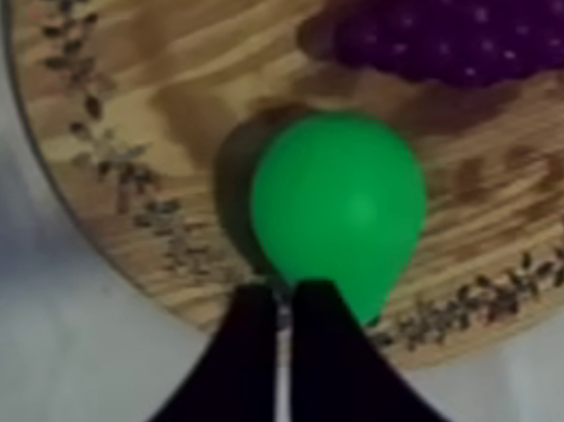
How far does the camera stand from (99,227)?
1.057 feet

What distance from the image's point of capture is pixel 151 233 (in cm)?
33.0

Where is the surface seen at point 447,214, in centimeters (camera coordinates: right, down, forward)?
(7.3, 0.2, 37.1)

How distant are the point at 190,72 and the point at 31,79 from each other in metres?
0.064

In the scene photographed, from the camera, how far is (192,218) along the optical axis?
33.5cm

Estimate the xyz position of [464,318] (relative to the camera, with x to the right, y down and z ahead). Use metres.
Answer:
(0.082, 0.049, 0.373)

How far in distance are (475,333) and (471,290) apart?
0.067 ft

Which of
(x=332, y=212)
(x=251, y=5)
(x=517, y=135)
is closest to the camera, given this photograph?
(x=332, y=212)

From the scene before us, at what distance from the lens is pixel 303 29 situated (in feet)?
1.122

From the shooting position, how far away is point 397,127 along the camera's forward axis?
1.182ft

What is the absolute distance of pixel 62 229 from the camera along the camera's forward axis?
0.330 m

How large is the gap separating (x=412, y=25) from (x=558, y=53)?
0.205 feet

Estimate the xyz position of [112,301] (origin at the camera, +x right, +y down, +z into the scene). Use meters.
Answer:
(-0.069, 0.037, 0.340)

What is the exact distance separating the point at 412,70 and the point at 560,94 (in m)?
0.098

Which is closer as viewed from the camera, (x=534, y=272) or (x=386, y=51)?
(x=386, y=51)

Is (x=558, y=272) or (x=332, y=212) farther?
(x=558, y=272)

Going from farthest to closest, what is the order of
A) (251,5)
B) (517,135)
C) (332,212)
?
(517,135)
(251,5)
(332,212)

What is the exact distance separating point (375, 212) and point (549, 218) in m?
0.121

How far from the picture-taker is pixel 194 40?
330 millimetres

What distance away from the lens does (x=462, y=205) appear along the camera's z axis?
372mm

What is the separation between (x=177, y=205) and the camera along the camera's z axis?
33.3 centimetres

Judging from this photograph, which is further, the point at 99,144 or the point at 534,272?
the point at 534,272

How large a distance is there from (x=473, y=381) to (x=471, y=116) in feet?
0.412
